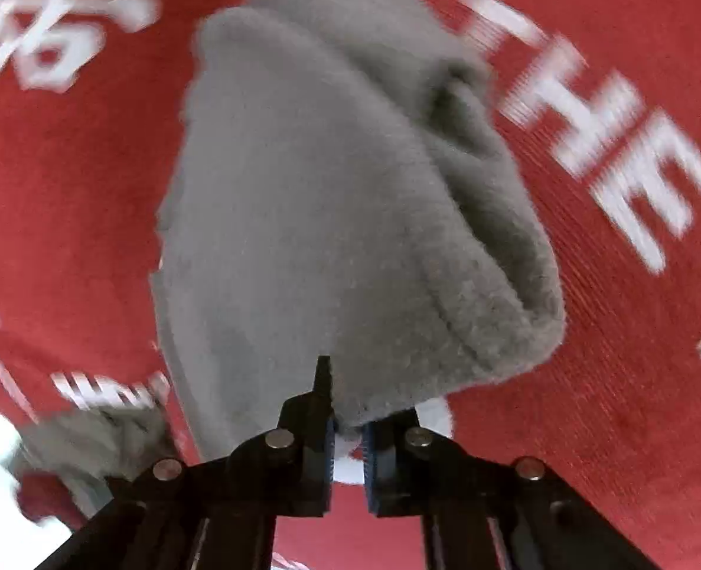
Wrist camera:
What distance separates the point at 449,236 from the camera? About 87 mm.
What distance separates the point at 43,234 from the camera? About 297 mm.
What distance separates the point at 51,290 from the camera? About 376 mm.
What distance separates the point at 149,81 from the camera? About 221 mm.
What distance separates the point at 416,437 from the camera? About 80 mm.
What distance separates the point at 72,462 from the camera? About 633 mm.
